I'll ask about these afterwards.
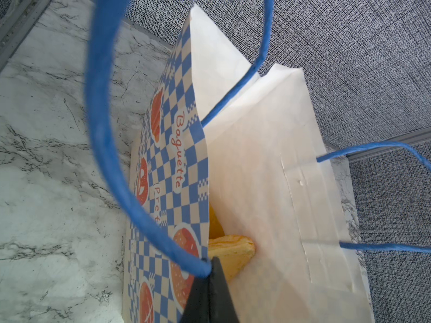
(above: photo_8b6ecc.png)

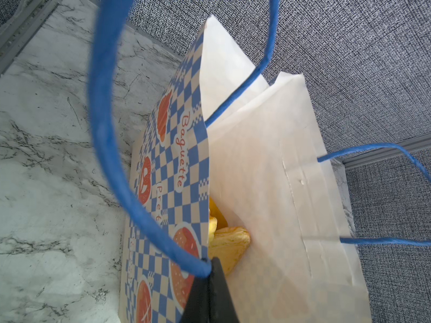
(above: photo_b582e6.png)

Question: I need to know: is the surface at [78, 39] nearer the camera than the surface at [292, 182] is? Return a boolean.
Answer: False

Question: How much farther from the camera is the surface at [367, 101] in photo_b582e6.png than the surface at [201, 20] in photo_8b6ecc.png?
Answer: 48 cm

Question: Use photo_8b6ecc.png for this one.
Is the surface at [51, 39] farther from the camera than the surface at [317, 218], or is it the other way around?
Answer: The surface at [51, 39]

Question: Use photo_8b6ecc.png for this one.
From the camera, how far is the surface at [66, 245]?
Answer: 25 cm

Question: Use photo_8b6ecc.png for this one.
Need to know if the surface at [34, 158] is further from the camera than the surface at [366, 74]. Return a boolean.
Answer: False

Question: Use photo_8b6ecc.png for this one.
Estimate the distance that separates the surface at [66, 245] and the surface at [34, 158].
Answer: 13 cm

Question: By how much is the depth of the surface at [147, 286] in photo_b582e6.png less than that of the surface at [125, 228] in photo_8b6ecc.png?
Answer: 16 cm

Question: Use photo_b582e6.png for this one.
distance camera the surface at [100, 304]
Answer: 26 cm

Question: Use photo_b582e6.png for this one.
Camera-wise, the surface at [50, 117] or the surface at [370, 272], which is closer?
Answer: The surface at [50, 117]

